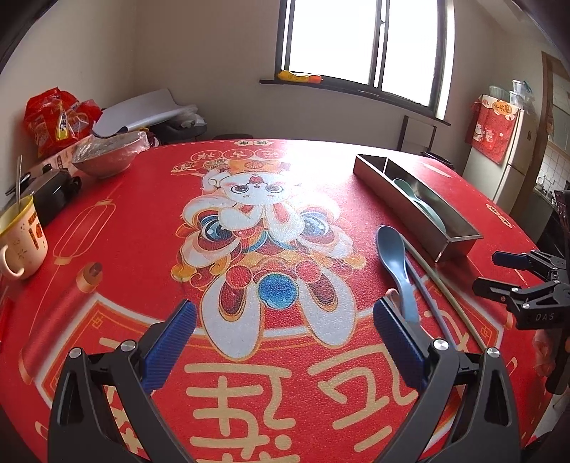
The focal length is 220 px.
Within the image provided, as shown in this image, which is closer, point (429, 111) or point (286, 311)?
point (286, 311)

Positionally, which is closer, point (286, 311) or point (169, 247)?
point (286, 311)

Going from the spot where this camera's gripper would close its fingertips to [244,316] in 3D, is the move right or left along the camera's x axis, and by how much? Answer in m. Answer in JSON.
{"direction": "left", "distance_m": 0.031}

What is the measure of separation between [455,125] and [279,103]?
1.54m

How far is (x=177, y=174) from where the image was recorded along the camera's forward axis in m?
0.37

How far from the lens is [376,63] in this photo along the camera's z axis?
108.0 cm

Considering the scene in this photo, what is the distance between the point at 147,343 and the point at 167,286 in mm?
119

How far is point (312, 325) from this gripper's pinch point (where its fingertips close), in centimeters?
5.1

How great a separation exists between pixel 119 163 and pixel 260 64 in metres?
1.04

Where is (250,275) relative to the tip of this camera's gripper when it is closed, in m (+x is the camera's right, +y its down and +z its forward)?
(-0.030, 0.001, 0.067)

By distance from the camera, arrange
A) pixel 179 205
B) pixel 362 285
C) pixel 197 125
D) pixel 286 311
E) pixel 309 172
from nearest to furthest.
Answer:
pixel 286 311, pixel 362 285, pixel 179 205, pixel 309 172, pixel 197 125

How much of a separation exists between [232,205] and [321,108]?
1188 millimetres

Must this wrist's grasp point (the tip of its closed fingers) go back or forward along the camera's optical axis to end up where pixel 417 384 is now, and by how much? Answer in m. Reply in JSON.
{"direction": "back", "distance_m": 0.076}

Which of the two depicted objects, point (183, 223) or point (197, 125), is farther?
point (197, 125)

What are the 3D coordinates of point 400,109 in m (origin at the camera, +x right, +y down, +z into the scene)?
(0.835, -0.912, 1.204)

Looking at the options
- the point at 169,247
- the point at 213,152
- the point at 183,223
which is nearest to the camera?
the point at 169,247

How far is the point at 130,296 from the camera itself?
0.16m

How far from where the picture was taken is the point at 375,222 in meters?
0.28

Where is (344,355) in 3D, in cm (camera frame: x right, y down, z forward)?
(4.5, 8.7, 14.1)

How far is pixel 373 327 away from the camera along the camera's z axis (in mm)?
160

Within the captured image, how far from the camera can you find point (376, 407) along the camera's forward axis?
107 mm

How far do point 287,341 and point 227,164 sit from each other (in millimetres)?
362

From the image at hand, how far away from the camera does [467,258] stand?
0.774 ft

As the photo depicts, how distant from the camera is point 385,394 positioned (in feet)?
0.37

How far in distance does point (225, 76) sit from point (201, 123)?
0.37 m

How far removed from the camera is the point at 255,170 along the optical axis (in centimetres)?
39.1

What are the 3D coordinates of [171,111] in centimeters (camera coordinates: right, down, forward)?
(-52.1, -58.4, 80.1)
